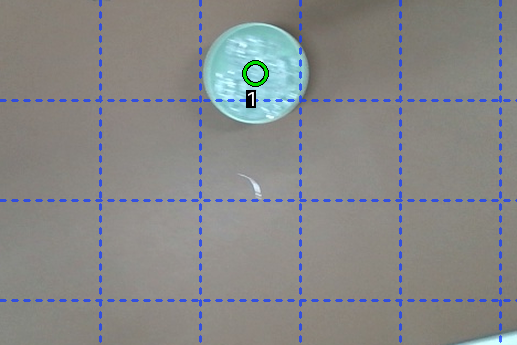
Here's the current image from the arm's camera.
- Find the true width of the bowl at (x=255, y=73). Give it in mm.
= 142
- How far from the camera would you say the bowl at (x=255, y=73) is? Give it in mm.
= 591
